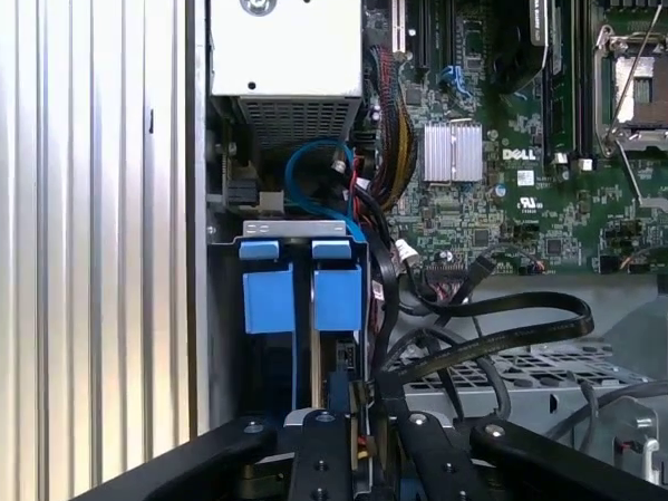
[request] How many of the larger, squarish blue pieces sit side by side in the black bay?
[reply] Two
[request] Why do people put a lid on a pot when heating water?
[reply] A lid keeps the heat in, so the water boils faster.
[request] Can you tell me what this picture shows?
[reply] A black gripper is reaching into an open computer case with cables, a circuit board and blue plastic parts, next to a ribbed metal surface.
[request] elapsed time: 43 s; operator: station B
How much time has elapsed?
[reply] 43 s
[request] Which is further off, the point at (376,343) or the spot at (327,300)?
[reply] point at (376,343)
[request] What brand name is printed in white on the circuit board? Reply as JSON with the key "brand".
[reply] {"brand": "DELL"}
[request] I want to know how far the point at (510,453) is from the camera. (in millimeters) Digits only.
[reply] 100
